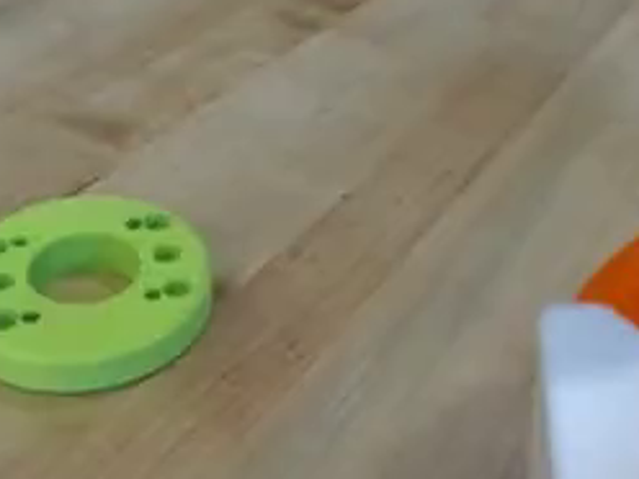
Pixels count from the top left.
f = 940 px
[INFO] the surface at <472, 163> distance from lens: 0.464 meters
[INFO] depth reading for the lime-green round disc at <81, 289>: 0.382 meters
[INFO] depth at the surface at <295, 374>: 0.359 meters
[INFO] estimated 3D distance, the surface at <349, 356> to the lime-green round disc at <81, 289>: 0.105 meters
[INFO] the surface at <124, 397> to the surface at <63, 181> dist: 0.126 meters
[INFO] the surface at <369, 369>-the surface at <63, 181> closer to camera: The surface at <369, 369>
[INFO] camera-to-surface at <336, 444> distance: 0.337 meters
